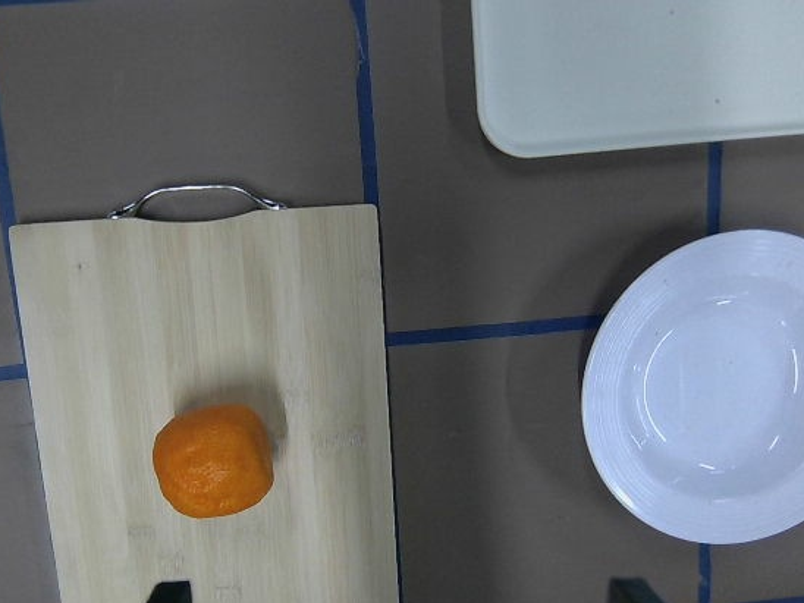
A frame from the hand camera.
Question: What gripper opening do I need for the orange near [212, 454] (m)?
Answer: A grasp on the orange near [212, 454] requires a jaw opening of about 0.071 metres.

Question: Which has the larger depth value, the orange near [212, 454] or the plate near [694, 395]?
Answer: Of the pair the orange near [212, 454] and the plate near [694, 395], the one farther out is the plate.

